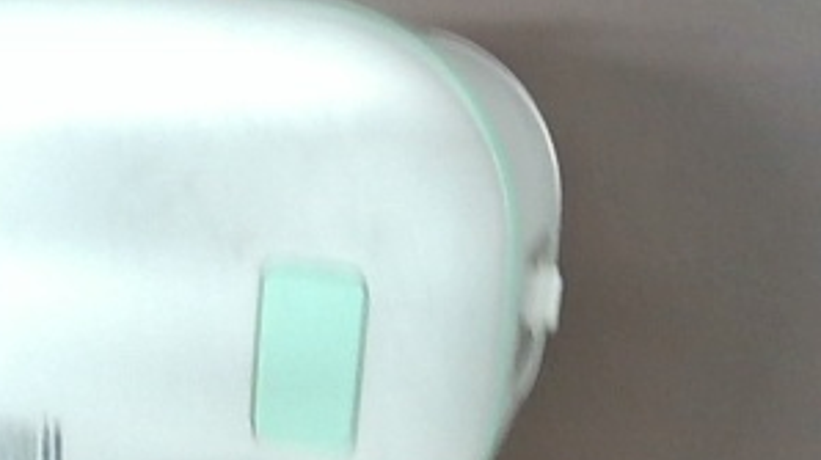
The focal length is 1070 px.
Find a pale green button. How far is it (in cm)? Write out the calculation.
Pixel: (312, 304)
Opposite edges: (302, 448), (316, 266)
Apparent span = sqrt((316 - 302)^2 + (448 - 266)^2) = 183 px
Real span: about 4.5 cm
Depth = focal length * real span / apparent span = 1070 * 4.5 / 183 = 26.3 cm
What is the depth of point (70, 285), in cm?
26.1
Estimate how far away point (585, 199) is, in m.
0.402
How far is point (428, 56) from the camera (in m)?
0.241
